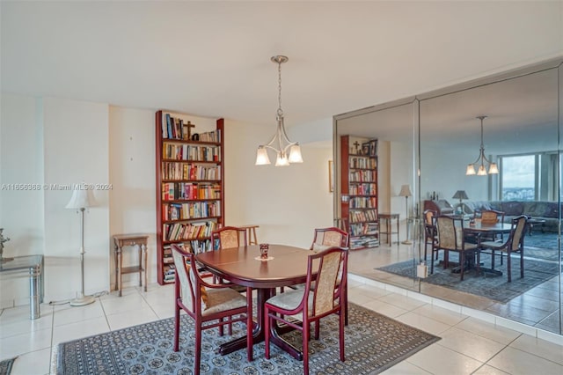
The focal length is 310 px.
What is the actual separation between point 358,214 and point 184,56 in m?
3.46

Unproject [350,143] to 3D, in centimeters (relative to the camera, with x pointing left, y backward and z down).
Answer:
(-109, -490, -69)

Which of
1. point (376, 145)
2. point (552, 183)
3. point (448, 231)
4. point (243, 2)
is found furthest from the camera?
point (376, 145)

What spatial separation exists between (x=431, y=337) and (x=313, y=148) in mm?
4167

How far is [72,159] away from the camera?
3.97 metres

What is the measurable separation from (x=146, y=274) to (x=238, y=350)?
226 centimetres

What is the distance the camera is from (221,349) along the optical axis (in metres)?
2.59

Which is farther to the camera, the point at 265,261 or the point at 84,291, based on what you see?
the point at 84,291

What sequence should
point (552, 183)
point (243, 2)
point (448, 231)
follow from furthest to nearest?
point (448, 231)
point (552, 183)
point (243, 2)

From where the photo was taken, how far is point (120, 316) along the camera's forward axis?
3402 mm

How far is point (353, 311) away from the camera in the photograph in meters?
3.52

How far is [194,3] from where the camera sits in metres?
1.94

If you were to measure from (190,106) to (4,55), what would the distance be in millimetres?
2027

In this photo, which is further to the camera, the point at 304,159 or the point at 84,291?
the point at 304,159

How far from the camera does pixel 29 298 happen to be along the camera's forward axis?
3771mm

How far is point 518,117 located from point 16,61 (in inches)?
187

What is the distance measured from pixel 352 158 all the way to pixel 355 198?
2.09 ft

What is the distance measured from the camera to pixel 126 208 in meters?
4.43

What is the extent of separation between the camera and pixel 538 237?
3.00m

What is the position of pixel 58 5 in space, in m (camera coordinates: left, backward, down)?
(1.39, -1.94, -1.13)

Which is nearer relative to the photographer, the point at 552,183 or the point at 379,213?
the point at 552,183

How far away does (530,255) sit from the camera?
10.1 feet

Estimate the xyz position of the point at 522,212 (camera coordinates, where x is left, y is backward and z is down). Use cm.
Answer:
(-242, -312, 25)
